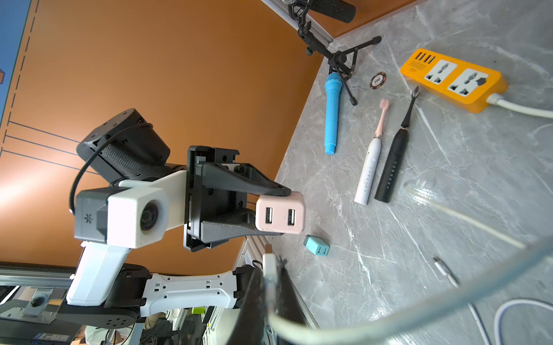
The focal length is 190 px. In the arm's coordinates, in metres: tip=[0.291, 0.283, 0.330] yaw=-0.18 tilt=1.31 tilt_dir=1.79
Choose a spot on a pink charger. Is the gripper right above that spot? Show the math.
Pink charger: pixel (279, 211)
Going straight down, the gripper lands at: (488, 306)
Gap right in the image ≈ -0.026 m
Gap up in the image ≈ 0.050 m
Image right, in the arm's axes = (cos(yaw), sin(yaw)) = (cos(-0.18), sin(-0.18)) = (0.984, -0.179)
Image up, in the arm's axes = (-sin(yaw), cos(yaw)) = (0.179, 0.984)
Move = gap right × image right + gap up × image up = -0.026 × (0.984, -0.179) + 0.050 × (0.179, 0.984) = (-0.017, 0.054) m
Target = tip + move = (0.291, 0.283) + (-0.017, 0.054) = (0.274, 0.337) m
Distance to move = √((-0.017)² + 0.054²) = 0.057 m
Lined up (within 0.02 m)? 0.057 ≥ 0.02, so no
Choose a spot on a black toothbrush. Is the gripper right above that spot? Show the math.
Black toothbrush: pixel (398, 147)
Going straight down, the gripper lands at: (488, 306)
Gap right in the image ≈ -0.006 m
Gap up in the image ≈ 0.233 m
Image right, in the arm's axes = (cos(yaw), sin(yaw)) = (cos(-0.18), sin(-0.18)) = (0.984, -0.179)
Image up, in the arm's axes = (-sin(yaw), cos(yaw)) = (0.179, 0.984)
Move = gap right × image right + gap up × image up = -0.006 × (0.984, -0.179) + 0.233 × (0.179, 0.984) = (0.036, 0.230) m
Target = tip + move = (0.291, 0.283) + (0.036, 0.230) = (0.327, 0.513) m
Distance to move = √(0.036² + 0.230²) = 0.233 m
Lined up (within 0.02 m)? 0.233 ≥ 0.02, so no
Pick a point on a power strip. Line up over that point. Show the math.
Power strip: pixel (459, 80)
Going straight down, the gripper lands at: (488, 306)
Gap right in the image ≈ 0.112 m (measured parallel to the ground, though from here the point appears left of the landing spot)
Gap up in the image ≈ 0.269 m
Image right, in the arm's axes = (cos(yaw), sin(yaw)) = (cos(-0.18), sin(-0.18)) = (0.984, -0.179)
Image up, in the arm's axes = (-sin(yaw), cos(yaw)) = (0.179, 0.984)
Move = gap right × image right + gap up × image up = 0.112 × (0.984, -0.179) + 0.269 × (0.179, 0.984) = (0.158, 0.245) m
Target = tip + move = (0.291, 0.283) + (0.158, 0.245) = (0.449, 0.528) m
Distance to move = √(0.158² + 0.245²) = 0.292 m
Already lined up (within 0.02 m)? 0.292 ≥ 0.02, so no
